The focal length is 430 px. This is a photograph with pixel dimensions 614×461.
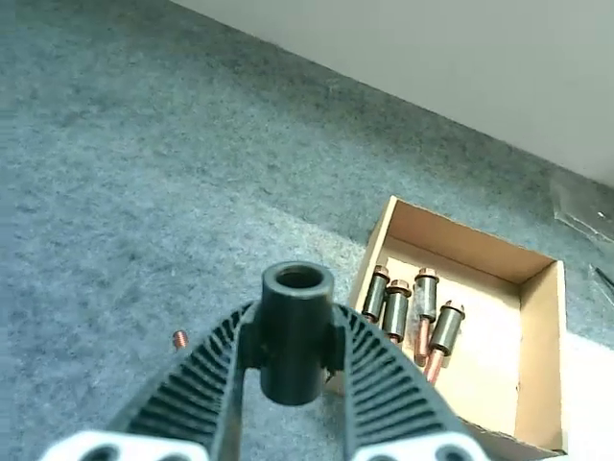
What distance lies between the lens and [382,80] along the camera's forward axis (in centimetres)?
50.6

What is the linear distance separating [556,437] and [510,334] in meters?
0.099

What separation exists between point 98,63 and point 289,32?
209 mm

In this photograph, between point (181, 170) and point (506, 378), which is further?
point (181, 170)

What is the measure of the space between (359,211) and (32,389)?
0.282 m

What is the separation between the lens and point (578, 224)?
0.458m

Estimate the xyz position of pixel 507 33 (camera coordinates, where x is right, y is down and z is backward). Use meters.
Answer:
(0.185, -0.192, -0.422)

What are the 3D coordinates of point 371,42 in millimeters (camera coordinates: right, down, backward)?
(59, -207, -478)

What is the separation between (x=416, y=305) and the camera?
0.341 meters

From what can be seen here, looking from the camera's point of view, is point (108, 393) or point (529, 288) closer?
point (108, 393)

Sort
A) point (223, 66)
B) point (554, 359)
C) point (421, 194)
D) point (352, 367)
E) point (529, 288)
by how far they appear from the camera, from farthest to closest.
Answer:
point (223, 66), point (421, 194), point (529, 288), point (554, 359), point (352, 367)

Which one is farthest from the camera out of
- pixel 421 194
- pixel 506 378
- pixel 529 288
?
pixel 421 194

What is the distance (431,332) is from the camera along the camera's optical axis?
346 mm

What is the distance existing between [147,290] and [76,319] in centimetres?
4.9

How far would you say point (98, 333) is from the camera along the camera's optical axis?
29.9cm

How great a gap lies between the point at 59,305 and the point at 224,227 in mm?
132

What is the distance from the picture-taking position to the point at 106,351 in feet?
0.964

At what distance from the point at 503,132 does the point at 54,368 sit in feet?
1.603

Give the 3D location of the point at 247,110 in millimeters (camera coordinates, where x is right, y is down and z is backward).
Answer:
(-74, -124, -449)

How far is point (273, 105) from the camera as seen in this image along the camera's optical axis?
0.462 metres

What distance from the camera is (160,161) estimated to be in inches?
15.36

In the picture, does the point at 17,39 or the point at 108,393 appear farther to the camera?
the point at 17,39

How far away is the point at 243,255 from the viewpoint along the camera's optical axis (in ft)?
1.163
